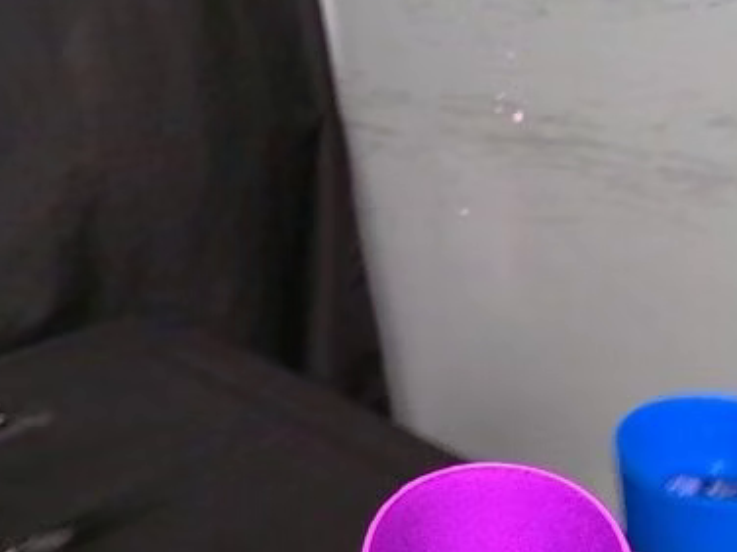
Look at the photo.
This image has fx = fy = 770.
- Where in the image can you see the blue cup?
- <718, 519>
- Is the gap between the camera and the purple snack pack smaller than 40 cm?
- I can't spot any purple snack pack.
